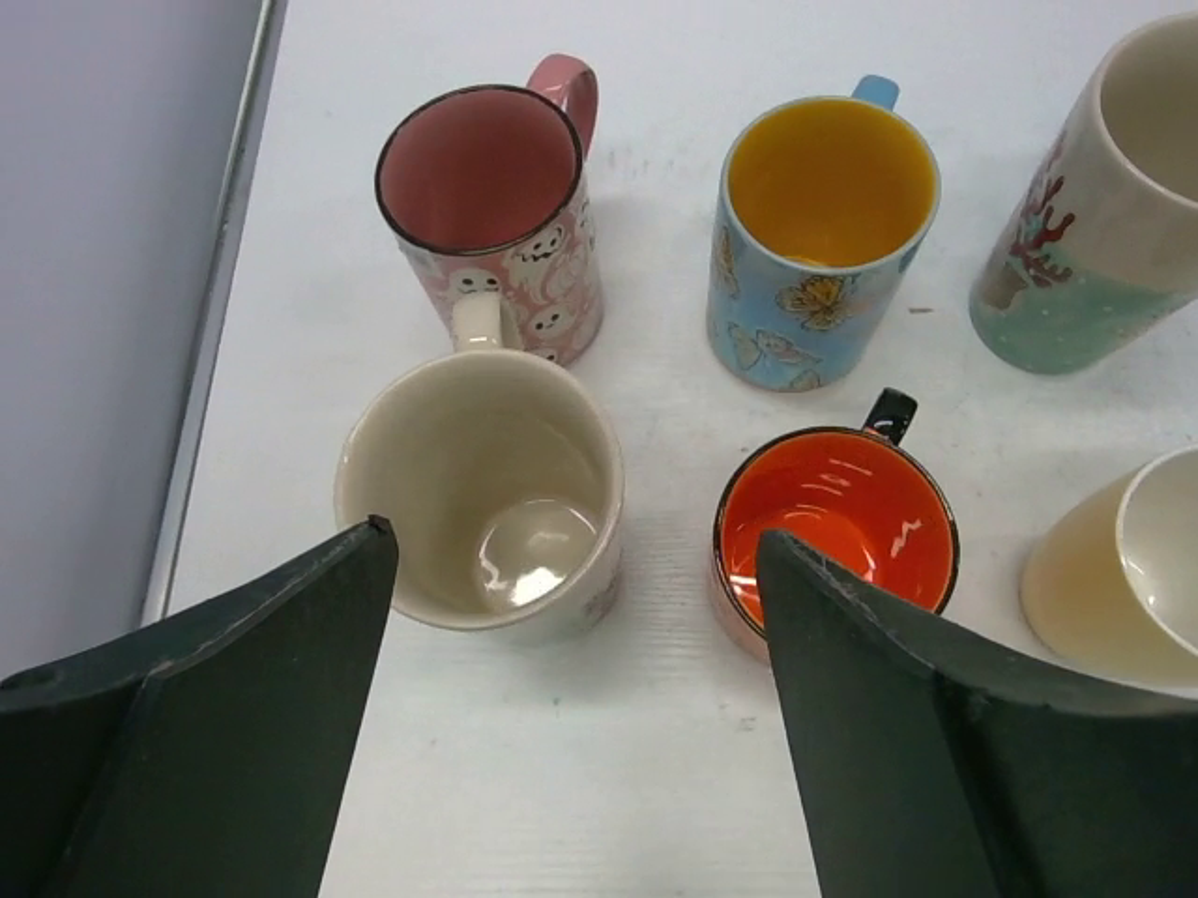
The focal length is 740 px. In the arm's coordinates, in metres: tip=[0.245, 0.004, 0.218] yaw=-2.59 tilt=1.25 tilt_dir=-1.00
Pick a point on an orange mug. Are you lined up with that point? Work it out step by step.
Orange mug: at (843, 487)
Where the gripper would land if it went straight down: (622, 653)
Offset right in the image ≈ 0.094 m
Offset up in the image ≈ 0.062 m
Image right, in the arm's axes = (cos(yaw), sin(yaw)) = (cos(-2.59), sin(-2.59)) = (-0.852, -0.524)
Image up, in the arm's axes = (-sin(yaw), cos(yaw)) = (0.524, -0.852)
Move = offset right × image right + offset up × image up = 0.094 × (-0.852, -0.524) + 0.062 × (0.524, -0.852) = (-0.048, -0.102) m
Target = tip + move = (0.245, 0.004) + (-0.048, -0.102) = (0.197, -0.098) m
Distance to move = √((-0.048)² + (-0.102)²) = 0.113 m
Lined up (within 0.02 m)? 0.113 ≥ 0.02, so no
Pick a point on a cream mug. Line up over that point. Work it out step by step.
Cream mug: at (483, 453)
Where the gripper would land if it went straight down: (622, 653)
Offset right in the image ≈ -0.050 m
Offset up in the image ≈ 0.067 m
Image right, in the arm's axes = (cos(yaw), sin(yaw)) = (cos(-2.59), sin(-2.59)) = (-0.852, -0.524)
Image up, in the arm's axes = (-sin(yaw), cos(yaw)) = (0.524, -0.852)
Move = offset right × image right + offset up × image up = -0.050 × (-0.852, -0.524) + 0.067 × (0.524, -0.852) = (0.078, -0.031) m
Target = tip + move = (0.245, 0.004) + (0.078, -0.031) = (0.323, -0.027) m
Distance to move = √(0.078² + (-0.031)²) = 0.084 m
Lined up before moving (within 0.02 m)? 0.084 ≥ 0.02, so no
